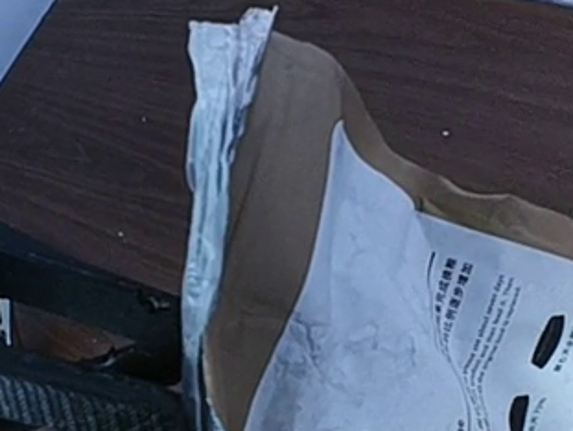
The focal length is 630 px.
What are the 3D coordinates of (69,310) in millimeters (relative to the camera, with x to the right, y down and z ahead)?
(-47, 21, 130)

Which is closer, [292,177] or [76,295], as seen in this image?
[76,295]

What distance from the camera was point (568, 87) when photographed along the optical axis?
0.416 meters

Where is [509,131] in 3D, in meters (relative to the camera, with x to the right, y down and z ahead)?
(0.158, -0.055, 0.420)

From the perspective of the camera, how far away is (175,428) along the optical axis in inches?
3.88

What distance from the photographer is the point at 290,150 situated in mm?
149

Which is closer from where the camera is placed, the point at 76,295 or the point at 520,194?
the point at 76,295

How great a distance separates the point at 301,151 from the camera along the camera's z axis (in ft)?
0.497

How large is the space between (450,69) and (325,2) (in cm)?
13.7

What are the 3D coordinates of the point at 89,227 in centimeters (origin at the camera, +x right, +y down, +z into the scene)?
(-16.7, 1.1, 51.3)

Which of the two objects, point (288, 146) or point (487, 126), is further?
point (487, 126)

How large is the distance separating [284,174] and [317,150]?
0.014m

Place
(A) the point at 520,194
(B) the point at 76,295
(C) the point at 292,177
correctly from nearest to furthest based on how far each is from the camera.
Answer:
(B) the point at 76,295
(C) the point at 292,177
(A) the point at 520,194

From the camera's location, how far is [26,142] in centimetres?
58.8

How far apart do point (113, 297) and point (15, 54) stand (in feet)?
2.296

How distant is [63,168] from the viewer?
21.83 inches

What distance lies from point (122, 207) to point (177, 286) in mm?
95

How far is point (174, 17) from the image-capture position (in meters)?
0.587

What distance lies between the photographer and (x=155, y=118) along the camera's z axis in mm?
538

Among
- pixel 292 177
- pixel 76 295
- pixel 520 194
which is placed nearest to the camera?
pixel 76 295

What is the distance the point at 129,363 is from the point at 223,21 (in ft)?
1.581

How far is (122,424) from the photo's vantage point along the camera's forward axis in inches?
3.75

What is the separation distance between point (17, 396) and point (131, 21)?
0.579 m
